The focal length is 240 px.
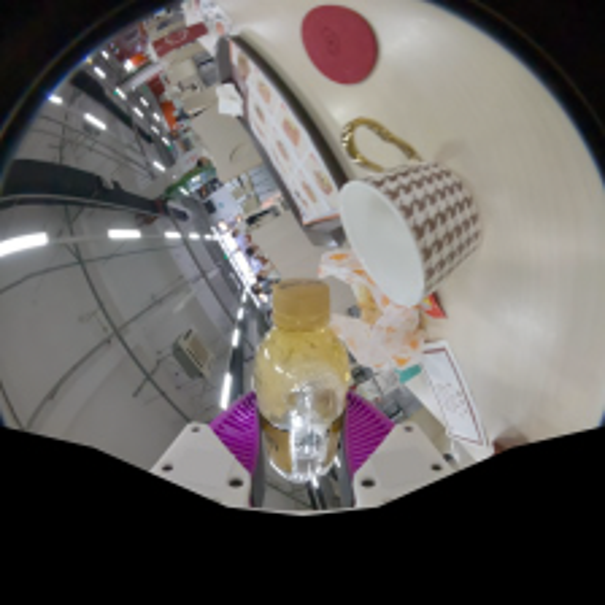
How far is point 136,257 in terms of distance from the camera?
4.18m

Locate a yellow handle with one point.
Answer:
(376, 136)

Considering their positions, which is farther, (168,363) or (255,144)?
(168,363)

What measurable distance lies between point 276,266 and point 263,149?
344 mm

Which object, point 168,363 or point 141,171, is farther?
point 141,171

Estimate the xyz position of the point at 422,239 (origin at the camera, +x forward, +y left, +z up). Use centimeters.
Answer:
(9.3, -5.3, 2.8)

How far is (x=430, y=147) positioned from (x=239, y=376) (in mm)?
5590

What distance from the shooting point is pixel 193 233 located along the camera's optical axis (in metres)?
6.90

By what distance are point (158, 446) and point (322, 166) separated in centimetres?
403.3

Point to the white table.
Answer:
[528, 136]

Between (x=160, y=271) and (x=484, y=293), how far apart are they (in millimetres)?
6129

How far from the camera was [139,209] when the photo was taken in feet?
13.82

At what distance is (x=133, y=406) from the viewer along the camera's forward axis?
2.56 m

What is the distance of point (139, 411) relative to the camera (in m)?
2.61

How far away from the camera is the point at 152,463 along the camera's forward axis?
2.21 meters

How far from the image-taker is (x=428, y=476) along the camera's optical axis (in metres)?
0.05

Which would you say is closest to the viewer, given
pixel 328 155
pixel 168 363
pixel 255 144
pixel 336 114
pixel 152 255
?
pixel 336 114

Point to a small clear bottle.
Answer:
[306,384]

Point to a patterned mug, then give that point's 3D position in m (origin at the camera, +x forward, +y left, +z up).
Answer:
(406, 222), at (0.092, -0.045, 0.034)

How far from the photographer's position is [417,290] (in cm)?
11.3

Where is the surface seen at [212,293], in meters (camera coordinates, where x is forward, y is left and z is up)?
(7.136, 2.931, 0.260)
